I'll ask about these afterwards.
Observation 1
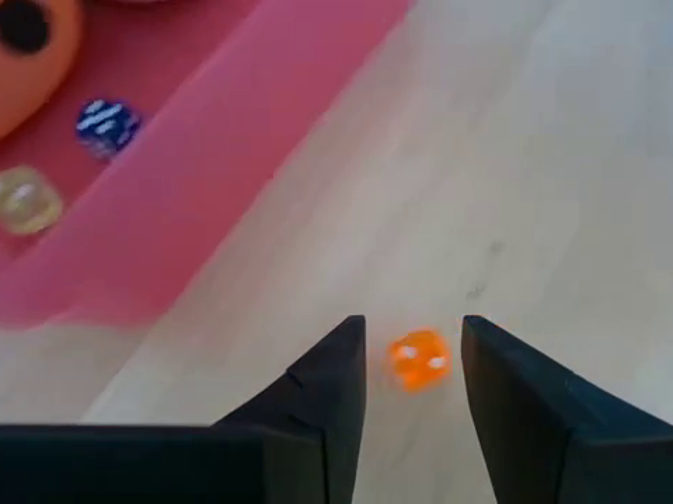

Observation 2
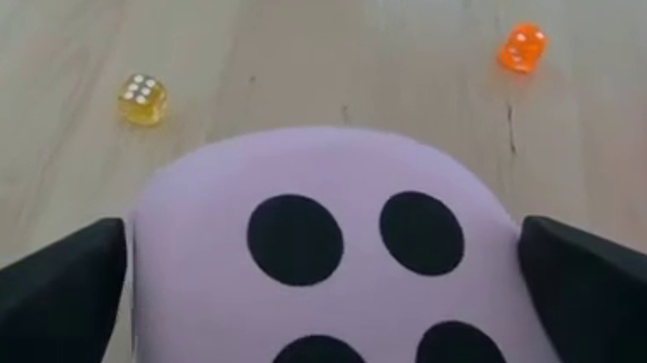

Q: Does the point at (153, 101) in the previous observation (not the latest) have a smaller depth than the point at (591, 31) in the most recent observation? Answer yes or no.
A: yes
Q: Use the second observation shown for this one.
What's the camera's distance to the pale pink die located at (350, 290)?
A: 3.9 inches
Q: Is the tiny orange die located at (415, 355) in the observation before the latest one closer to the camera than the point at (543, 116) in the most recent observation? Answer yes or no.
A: yes
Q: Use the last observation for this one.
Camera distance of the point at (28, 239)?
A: 7.0 inches
